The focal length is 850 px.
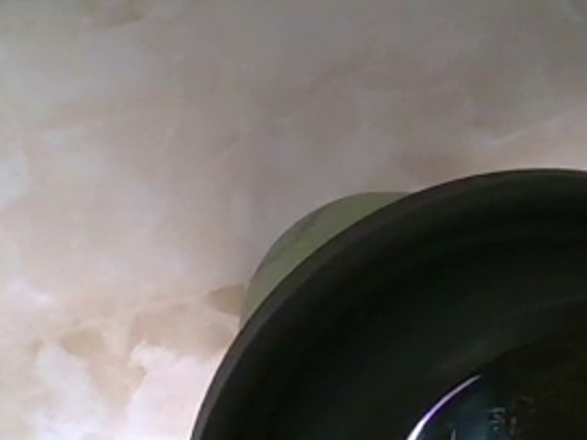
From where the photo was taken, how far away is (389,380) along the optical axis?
8.3 cm

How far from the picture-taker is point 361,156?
20.2cm

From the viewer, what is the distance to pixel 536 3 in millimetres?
201

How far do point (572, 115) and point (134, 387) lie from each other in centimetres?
12.5

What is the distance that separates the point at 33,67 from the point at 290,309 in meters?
0.12

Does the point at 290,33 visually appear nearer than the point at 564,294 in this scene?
No

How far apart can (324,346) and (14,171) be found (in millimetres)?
122

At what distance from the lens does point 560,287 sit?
0.09 m

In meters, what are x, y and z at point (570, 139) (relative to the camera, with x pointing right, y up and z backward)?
(0.068, 0.020, -0.207)

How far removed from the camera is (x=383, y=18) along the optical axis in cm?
19.8

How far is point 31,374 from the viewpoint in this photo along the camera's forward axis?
201mm

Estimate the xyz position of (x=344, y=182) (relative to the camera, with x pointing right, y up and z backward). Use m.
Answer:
(0.012, 0.009, -0.203)

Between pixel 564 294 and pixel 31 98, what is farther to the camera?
pixel 31 98

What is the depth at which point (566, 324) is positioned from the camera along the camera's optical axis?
83 mm

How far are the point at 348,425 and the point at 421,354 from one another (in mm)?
10

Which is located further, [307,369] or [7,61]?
[7,61]

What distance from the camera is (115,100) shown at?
0.637 feet

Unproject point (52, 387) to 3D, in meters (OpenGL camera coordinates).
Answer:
(-0.057, -0.040, -0.202)

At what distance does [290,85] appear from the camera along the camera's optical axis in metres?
0.20

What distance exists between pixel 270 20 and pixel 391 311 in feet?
0.39
